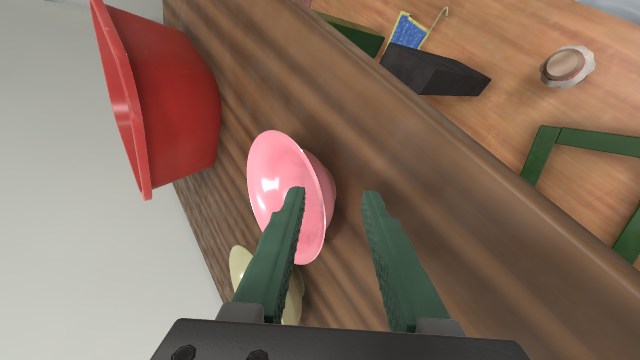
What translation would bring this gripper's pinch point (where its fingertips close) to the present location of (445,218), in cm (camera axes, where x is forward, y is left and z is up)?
(2.5, -9.1, -1.7)

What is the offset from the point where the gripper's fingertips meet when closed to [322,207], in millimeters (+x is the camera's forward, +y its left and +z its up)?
(47, 7, -11)

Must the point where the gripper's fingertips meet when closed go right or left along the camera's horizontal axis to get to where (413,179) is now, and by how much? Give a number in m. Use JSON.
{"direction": "right", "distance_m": 0.070}

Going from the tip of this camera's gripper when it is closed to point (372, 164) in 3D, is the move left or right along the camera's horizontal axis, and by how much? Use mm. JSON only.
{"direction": "right", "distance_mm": 42}

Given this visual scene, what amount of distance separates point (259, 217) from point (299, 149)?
0.458 feet

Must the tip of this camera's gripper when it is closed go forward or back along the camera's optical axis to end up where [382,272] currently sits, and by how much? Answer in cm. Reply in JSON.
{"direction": "back", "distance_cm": 6.8}

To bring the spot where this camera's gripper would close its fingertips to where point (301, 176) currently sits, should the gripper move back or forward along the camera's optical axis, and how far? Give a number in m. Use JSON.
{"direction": "forward", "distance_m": 0.151}

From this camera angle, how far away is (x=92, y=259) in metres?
0.784

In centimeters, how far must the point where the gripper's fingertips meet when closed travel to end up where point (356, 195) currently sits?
9.6

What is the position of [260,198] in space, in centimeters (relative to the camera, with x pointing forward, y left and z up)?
(31.9, 7.8, -2.4)

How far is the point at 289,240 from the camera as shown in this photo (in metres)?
0.106

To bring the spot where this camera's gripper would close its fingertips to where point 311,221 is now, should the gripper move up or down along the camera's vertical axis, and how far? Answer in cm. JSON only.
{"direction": "down", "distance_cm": 3.8}

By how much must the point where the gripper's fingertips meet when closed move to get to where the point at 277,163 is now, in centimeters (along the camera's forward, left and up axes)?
(13.9, 6.3, 3.4)

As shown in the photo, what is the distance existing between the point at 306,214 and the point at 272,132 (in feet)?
0.386

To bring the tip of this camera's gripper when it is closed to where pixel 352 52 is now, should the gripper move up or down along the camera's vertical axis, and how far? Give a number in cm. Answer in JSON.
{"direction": "up", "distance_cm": 13.3}

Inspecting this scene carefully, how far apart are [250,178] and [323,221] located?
0.140 m

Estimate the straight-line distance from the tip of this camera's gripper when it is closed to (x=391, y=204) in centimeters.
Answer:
8.5

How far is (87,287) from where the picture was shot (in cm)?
73.4

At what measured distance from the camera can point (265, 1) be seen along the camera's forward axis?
304 millimetres

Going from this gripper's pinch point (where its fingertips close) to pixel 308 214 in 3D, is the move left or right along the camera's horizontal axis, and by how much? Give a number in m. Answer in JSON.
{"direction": "left", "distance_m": 0.024}
